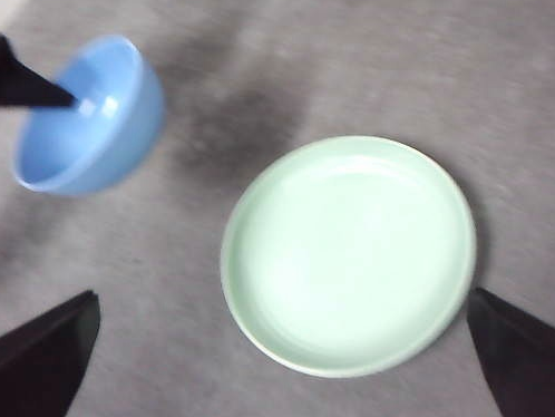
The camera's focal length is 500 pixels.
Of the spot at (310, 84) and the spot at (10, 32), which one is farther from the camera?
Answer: the spot at (10, 32)
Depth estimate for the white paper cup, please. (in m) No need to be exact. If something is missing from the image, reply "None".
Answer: None
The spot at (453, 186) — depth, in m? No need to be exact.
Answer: 0.38 m
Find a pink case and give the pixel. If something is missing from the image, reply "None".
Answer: None
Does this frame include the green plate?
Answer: yes
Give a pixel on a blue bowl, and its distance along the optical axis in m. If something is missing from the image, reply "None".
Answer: (91, 120), 0.45 m
